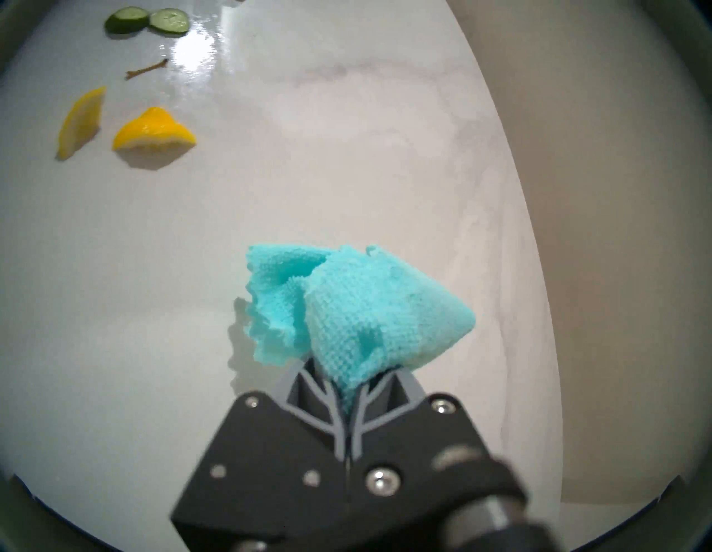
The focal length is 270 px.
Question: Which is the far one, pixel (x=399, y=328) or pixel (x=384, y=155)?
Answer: pixel (x=384, y=155)

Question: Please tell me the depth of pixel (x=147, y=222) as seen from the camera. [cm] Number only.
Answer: 12.1

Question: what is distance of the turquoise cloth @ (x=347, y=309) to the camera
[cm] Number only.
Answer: 8.8

